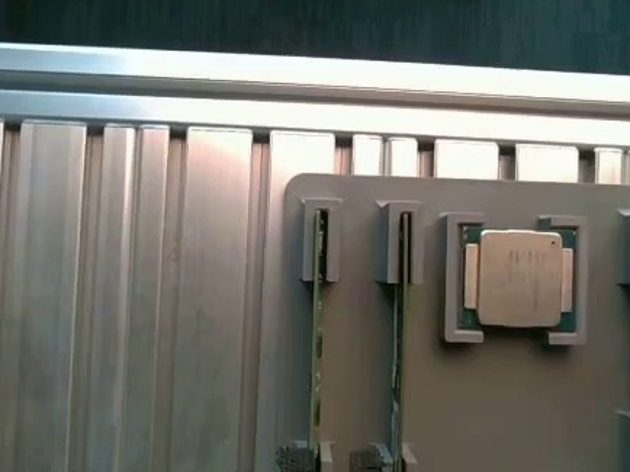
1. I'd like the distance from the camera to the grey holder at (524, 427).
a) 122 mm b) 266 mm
b)
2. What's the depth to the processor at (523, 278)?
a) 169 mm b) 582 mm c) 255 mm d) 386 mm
c)
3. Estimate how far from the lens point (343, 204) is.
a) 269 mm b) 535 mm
a)
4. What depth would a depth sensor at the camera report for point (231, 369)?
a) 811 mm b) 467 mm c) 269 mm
c)
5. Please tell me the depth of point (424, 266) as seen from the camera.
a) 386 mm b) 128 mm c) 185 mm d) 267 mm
d)
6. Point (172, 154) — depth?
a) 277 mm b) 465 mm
a)
